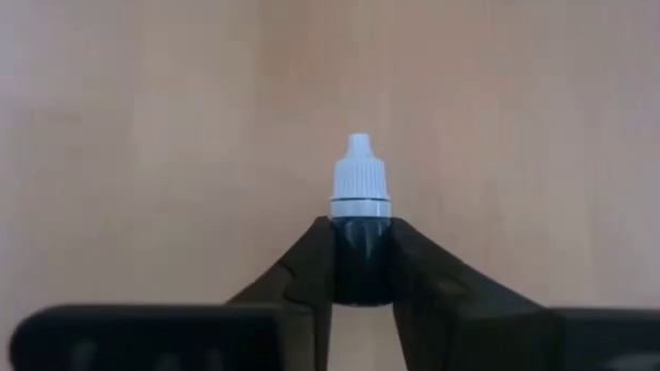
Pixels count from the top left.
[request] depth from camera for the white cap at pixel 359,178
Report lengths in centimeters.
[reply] 9.6cm
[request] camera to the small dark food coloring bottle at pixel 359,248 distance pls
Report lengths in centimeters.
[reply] 9.0cm
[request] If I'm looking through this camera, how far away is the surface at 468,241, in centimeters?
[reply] 13.2cm
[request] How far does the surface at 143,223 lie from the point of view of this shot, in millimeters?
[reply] 119mm
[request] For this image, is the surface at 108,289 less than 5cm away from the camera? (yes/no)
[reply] no
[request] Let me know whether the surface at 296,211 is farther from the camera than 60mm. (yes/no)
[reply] yes
